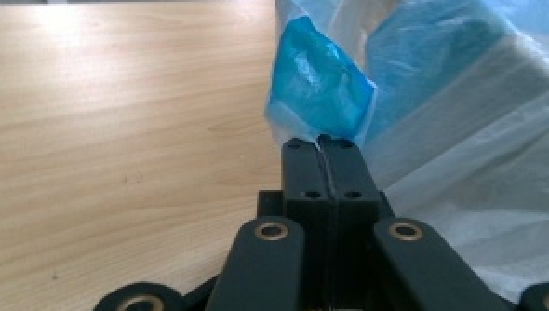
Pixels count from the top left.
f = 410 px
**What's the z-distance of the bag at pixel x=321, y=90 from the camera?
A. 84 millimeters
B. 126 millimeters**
B.

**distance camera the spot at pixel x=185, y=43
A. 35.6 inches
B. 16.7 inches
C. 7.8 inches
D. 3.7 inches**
B.

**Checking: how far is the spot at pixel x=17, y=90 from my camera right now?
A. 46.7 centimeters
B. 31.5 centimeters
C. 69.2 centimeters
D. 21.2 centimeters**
B.

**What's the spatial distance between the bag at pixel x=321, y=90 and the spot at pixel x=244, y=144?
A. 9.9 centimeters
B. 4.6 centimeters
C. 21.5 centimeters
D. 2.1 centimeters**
C.

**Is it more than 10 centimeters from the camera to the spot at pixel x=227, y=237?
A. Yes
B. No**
A.

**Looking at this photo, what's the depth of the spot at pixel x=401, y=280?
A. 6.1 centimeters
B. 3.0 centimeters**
A.

